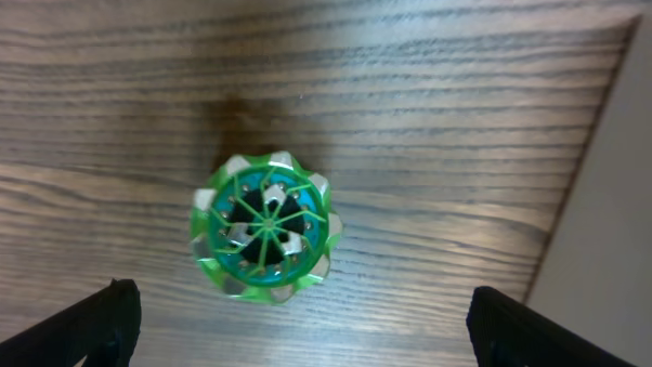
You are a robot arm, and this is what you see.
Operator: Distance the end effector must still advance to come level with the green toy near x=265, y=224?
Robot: approximately 1 inch
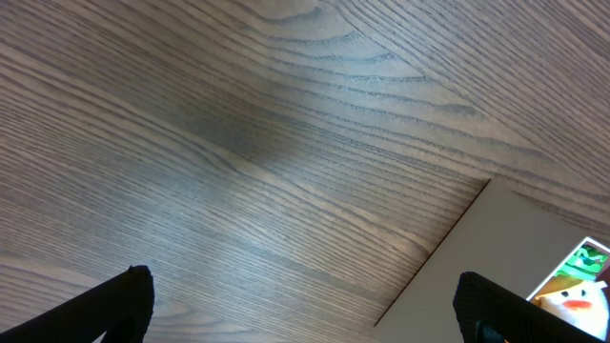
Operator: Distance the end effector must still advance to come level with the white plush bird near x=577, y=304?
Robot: approximately 5 inches
